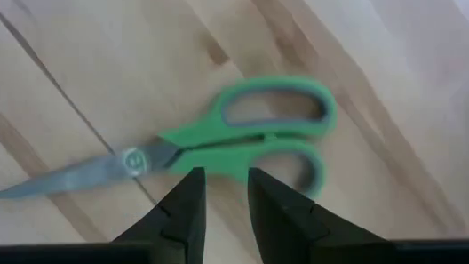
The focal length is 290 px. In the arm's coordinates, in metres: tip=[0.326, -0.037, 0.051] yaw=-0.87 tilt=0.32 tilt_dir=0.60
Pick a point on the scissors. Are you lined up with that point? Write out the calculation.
Scissors: pixel (208, 145)
Spot straight below the gripper: (220, 157)
Error right in the image ≈ -0.007 m
Error up in the image ≈ 0.007 m
Image right, in the arm's axes = (cos(yaw), sin(yaw)) = (cos(-0.87), sin(-0.87)) = (0.645, -0.764)
Image up, in the arm's axes = (-sin(yaw), cos(yaw)) = (0.764, 0.645)
Move = error right × image right + error up × image up = -0.007 × (0.645, -0.764) + 0.007 × (0.764, 0.645) = (0.001, 0.010) m
Target = tip + move = (0.326, -0.037) + (0.001, 0.010) = (0.327, -0.027) m
Distance to move = √(0.001² + 0.010²) = 0.010 m
Lined up (within 0.02 m)? 0.010 < 0.02, so yes
